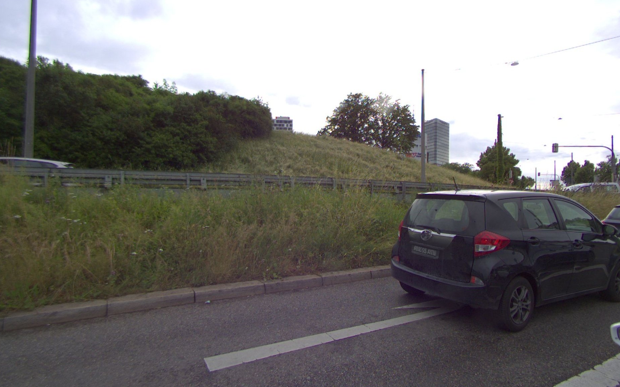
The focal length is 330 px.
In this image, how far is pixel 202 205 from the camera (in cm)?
642

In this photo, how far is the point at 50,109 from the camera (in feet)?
62.8

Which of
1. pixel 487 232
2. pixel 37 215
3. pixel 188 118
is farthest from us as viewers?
pixel 188 118

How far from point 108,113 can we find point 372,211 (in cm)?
1978

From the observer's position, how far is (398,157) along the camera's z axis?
3975 centimetres

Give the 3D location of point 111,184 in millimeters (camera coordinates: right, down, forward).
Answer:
(-3967, -175, 6545)

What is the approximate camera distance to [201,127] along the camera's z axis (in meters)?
23.4

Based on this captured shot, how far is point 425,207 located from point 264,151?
2520cm

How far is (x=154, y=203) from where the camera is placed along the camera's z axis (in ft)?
21.0

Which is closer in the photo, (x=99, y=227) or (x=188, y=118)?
(x=99, y=227)

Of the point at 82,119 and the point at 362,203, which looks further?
the point at 82,119

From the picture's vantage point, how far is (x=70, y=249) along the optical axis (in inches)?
187

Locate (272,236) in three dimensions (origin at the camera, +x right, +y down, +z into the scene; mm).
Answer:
(-693, 769, 6071)

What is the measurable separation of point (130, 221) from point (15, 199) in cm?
174

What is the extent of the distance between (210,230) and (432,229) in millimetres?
3778

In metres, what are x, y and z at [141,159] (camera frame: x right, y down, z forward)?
(-10.84, -2.08, 21.15)

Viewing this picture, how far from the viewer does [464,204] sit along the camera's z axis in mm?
3883

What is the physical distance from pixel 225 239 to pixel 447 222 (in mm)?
3402

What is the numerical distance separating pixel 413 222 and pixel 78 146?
21557 millimetres

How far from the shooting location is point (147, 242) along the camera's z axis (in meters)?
5.33

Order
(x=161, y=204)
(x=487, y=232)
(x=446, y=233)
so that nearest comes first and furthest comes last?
(x=487, y=232) → (x=446, y=233) → (x=161, y=204)

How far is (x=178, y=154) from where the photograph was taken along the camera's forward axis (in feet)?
72.8
